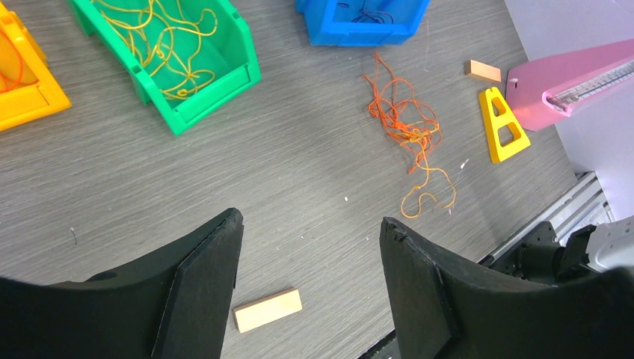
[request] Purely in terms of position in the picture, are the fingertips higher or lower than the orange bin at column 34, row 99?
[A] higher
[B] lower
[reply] B
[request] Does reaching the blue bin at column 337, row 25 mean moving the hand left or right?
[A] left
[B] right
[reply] B
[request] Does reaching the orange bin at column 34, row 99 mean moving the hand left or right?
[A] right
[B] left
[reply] B
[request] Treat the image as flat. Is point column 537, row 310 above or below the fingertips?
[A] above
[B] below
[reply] B
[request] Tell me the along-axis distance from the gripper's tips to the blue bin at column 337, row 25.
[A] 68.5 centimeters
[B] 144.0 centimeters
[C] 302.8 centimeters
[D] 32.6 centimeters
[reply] D
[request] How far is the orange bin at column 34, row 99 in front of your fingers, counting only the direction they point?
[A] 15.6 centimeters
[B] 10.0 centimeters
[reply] A
